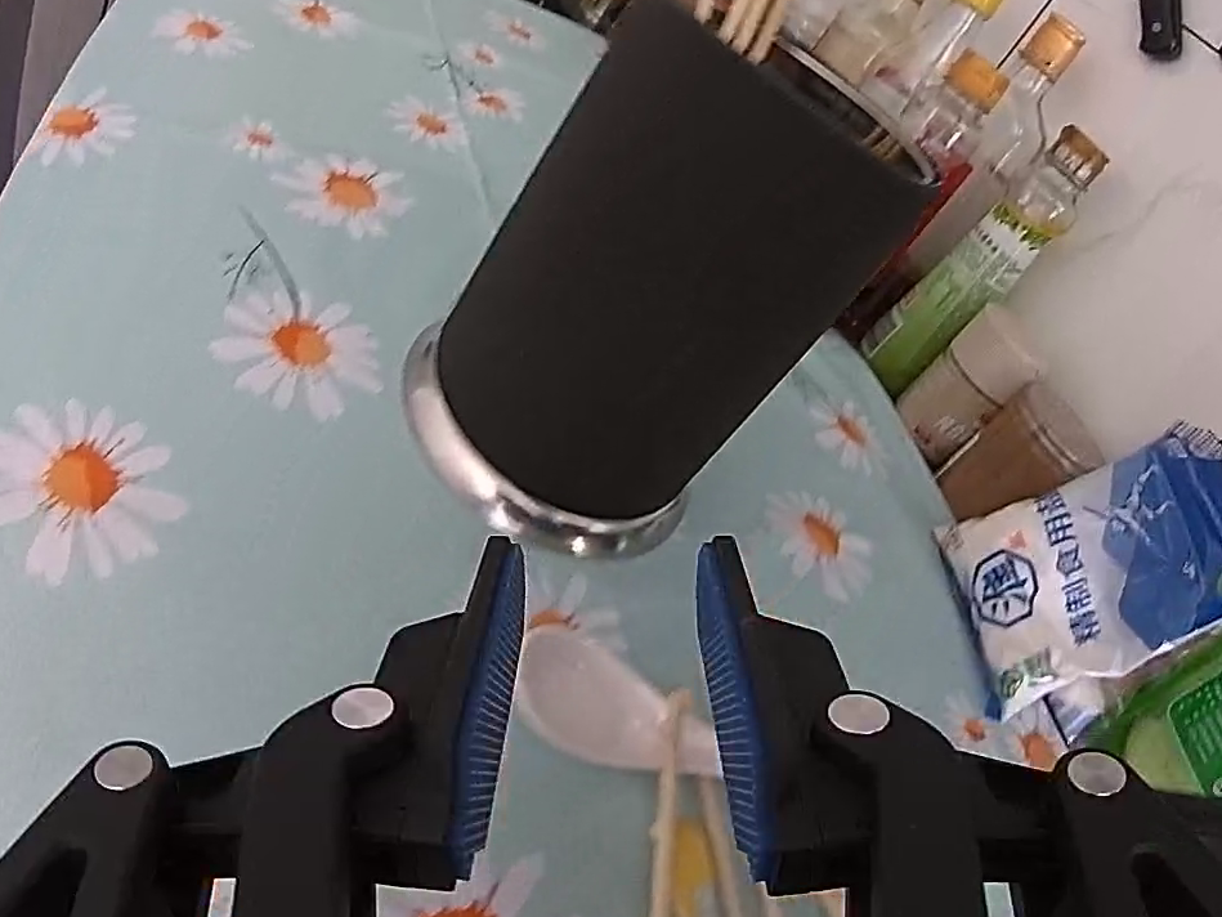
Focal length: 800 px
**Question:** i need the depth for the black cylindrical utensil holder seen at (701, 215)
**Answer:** 19.8 centimetres

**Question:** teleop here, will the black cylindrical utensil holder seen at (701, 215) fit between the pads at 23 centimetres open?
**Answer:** yep

